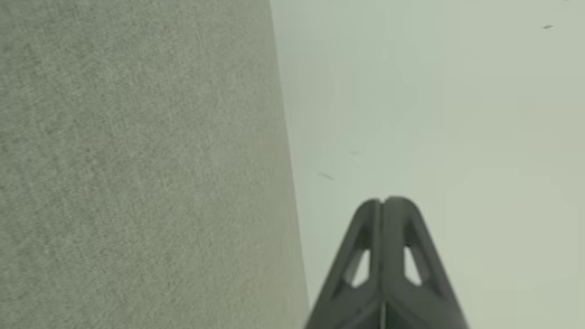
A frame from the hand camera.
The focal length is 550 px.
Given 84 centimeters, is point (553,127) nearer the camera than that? yes
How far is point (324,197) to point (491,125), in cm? 20.9 centimeters
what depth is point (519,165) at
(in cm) 56.8 centimeters
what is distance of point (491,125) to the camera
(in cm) 56.8 centimeters
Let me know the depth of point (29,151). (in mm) 213 millimeters
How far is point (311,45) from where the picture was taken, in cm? 57.4 centimeters
